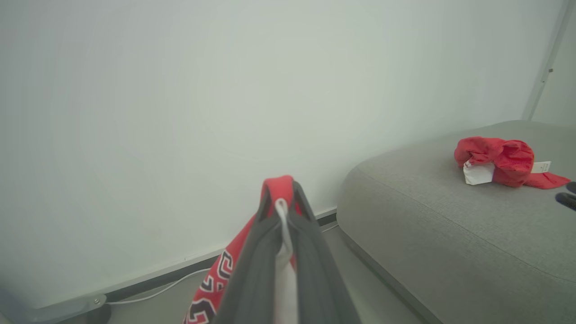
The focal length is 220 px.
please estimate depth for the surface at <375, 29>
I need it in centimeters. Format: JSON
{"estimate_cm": 67.8}
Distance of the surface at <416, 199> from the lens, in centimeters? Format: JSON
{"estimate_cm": 52.5}
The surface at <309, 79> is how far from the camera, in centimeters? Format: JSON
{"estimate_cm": 66.4}
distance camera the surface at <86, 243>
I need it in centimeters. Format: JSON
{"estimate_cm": 57.8}
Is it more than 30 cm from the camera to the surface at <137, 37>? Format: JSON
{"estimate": true}
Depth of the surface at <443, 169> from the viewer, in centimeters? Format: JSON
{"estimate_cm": 57.9}
